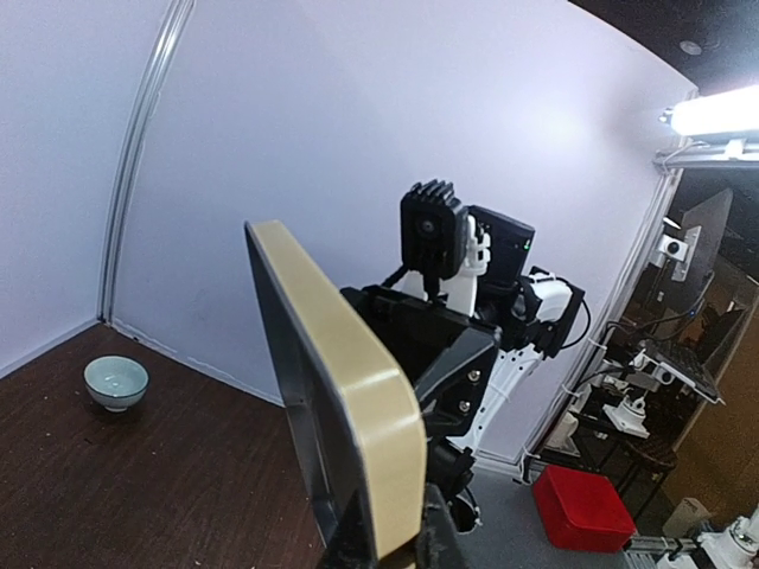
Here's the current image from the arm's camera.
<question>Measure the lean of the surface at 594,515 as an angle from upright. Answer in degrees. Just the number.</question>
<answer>90</answer>
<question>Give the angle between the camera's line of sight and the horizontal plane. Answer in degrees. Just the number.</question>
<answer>15</answer>
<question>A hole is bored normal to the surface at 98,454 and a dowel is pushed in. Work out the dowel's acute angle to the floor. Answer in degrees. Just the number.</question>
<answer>90</answer>
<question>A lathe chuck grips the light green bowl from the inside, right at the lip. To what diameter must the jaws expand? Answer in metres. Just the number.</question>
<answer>0.102</answer>
